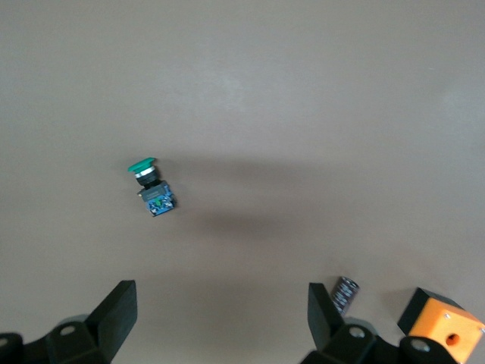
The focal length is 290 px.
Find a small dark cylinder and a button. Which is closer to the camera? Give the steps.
Small dark cylinder: pixel (345, 292), depth ≈ 45.3 cm
Button: pixel (156, 189), depth ≈ 40.3 cm
Depths: 40.3 < 45.3
Answer: button
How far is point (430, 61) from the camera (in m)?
0.414
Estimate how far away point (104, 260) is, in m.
0.450
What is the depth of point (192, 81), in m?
0.406
